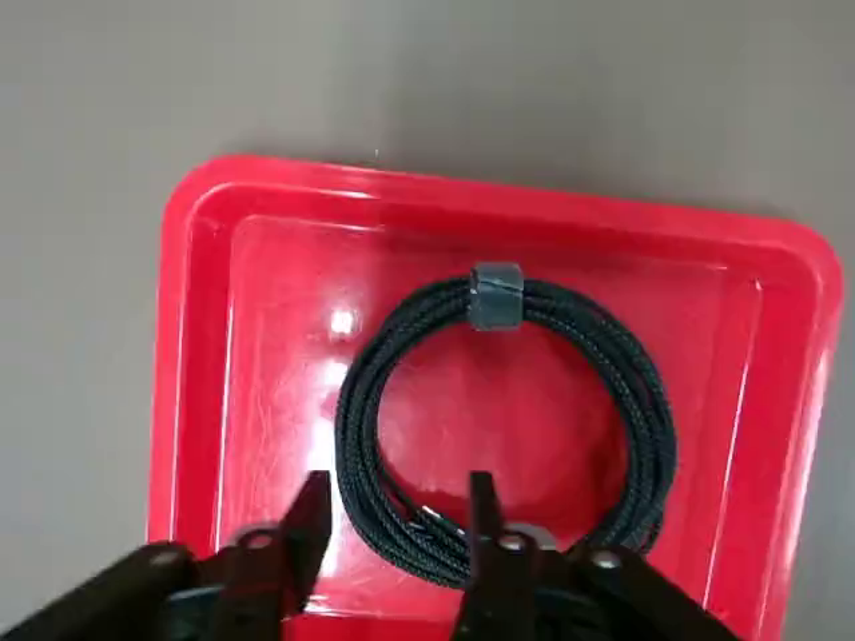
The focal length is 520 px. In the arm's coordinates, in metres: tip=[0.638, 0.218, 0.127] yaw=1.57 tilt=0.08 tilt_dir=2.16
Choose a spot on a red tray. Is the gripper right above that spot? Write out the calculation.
Red tray: at (289, 257)
Spot straight below the gripper: (402, 402)
Offset right in the image ≈ -0.058 m
Offset up in the image ≈ 0.078 m
Image right, in the arm's axes = (cos(yaw), sin(yaw)) = (cos(1.57), sin(1.57)) = (0.001, 1.000)
Image up, in the arm's axes = (-sin(yaw), cos(yaw)) = (-1.000, 0.001)
Move = offset right · image right + offset up · image up = -0.058 · (0.001, 1.000) + 0.078 · (-1.000, 0.001) = (-0.078, -0.058) m
Target = tip + move = (0.638, 0.218) + (-0.078, -0.058) = (0.560, 0.160) m
Length of the move = √((-0.078)² + (-0.058)²) = 0.097 m
Lined up (within 0.02 m)? 0.097 ≥ 0.02, so no
